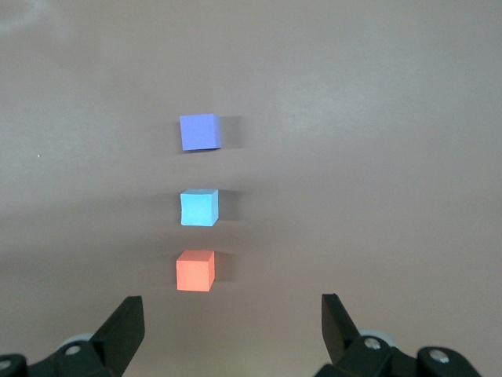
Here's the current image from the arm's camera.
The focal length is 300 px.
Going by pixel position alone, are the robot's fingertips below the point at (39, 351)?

No.

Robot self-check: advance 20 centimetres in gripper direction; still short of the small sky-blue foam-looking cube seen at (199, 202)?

Yes.

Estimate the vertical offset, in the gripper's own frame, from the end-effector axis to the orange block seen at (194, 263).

The gripper's vertical error to the orange block seen at (194, 263), expressed in its own frame, is 12.5 centimetres down.

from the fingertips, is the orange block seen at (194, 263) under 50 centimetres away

Yes.

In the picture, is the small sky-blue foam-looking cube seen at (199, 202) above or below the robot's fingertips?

The small sky-blue foam-looking cube seen at (199, 202) appears above the robot's fingertips in the picture.

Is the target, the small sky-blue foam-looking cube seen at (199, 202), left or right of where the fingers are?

Left for the small sky-blue foam-looking cube seen at (199, 202).

